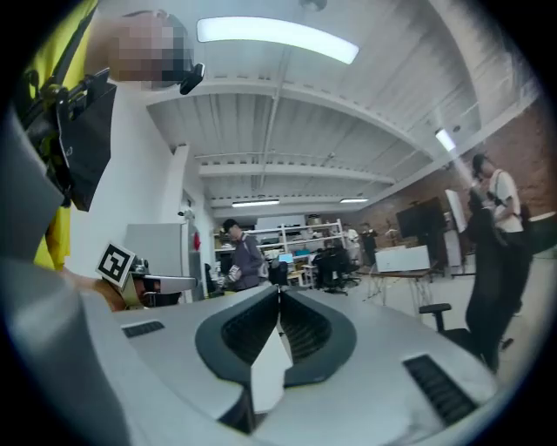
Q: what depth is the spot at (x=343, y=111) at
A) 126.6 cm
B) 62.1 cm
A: A) 126.6 cm
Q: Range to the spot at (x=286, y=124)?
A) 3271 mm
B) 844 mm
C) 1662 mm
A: C) 1662 mm
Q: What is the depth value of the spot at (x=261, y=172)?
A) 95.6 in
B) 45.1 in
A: A) 95.6 in
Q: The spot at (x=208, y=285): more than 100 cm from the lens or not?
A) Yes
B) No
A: A) Yes
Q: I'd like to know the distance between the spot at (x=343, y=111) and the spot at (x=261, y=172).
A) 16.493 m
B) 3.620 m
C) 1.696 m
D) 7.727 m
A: C) 1.696 m
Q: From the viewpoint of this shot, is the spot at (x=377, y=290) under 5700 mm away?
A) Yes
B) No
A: A) Yes
